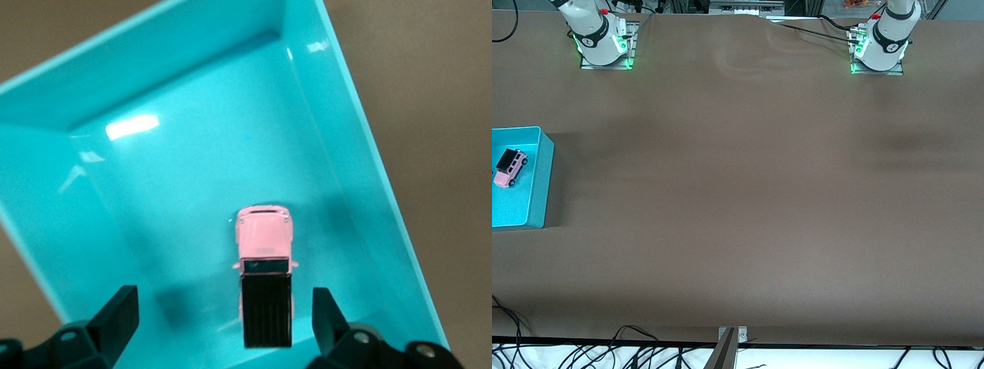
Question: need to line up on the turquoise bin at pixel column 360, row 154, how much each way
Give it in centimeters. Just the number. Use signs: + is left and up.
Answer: [-8.6, 7.6]

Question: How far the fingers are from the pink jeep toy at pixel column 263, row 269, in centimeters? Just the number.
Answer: 9.8

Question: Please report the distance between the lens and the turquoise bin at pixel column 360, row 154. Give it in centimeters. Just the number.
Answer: 19.6

